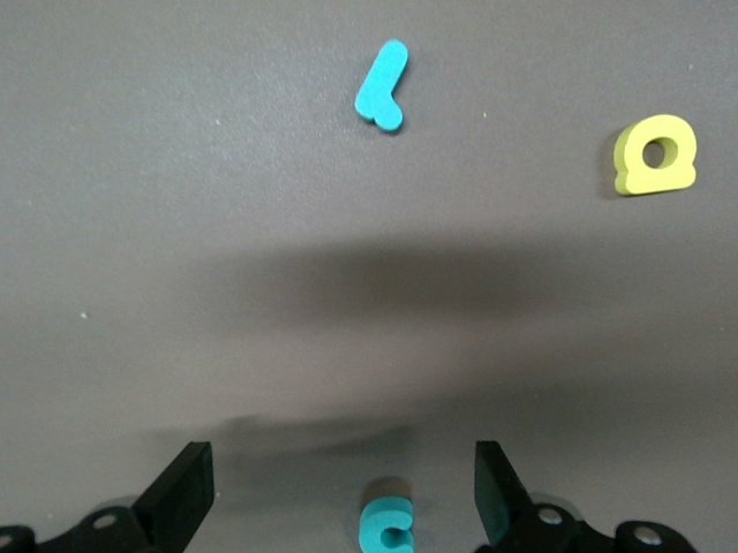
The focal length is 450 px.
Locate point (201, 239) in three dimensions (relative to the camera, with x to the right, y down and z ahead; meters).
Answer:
(-0.061, -0.015, 0.158)

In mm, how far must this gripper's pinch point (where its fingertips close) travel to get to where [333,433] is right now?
10

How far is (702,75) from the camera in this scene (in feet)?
0.495

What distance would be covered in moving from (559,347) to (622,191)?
0.197 feet

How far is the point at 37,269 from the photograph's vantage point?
6.28 inches

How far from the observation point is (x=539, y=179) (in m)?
0.156

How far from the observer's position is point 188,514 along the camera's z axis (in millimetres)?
131

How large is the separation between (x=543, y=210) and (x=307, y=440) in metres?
0.124

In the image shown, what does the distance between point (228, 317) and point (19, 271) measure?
77 millimetres

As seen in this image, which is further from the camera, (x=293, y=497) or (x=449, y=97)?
(x=293, y=497)

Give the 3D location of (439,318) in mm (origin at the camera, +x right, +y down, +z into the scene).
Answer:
(25, 14, 165)

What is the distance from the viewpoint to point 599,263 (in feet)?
0.532

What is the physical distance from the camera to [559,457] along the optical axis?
17.6 cm

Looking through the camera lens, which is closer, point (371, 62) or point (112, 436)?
point (371, 62)

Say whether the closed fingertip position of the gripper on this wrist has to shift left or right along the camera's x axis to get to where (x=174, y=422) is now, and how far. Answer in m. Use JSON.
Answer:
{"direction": "left", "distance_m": 0.066}

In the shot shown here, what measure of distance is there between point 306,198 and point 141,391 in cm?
9.6

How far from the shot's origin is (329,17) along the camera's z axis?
0.479 feet

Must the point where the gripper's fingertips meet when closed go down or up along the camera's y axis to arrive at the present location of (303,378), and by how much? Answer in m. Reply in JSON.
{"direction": "up", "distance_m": 0.026}

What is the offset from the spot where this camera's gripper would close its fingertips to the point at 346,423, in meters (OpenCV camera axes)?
(0.000, -0.008, 0.008)

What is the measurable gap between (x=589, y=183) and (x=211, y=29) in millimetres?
139

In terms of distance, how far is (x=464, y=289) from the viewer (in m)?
0.163

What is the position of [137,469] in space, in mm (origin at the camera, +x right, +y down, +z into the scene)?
(-92, 74, 174)

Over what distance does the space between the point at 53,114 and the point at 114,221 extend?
4.0cm

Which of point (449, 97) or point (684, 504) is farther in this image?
point (684, 504)

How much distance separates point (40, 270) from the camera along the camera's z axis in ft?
0.524
